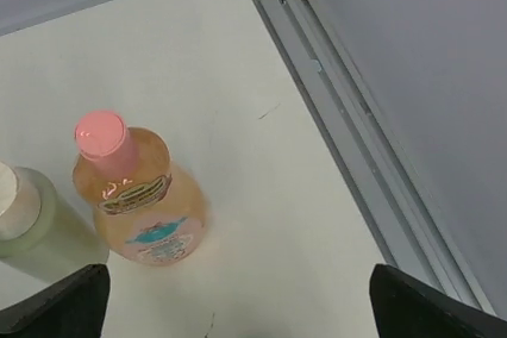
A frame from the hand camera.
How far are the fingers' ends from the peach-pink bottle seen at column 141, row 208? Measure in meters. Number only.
0.169

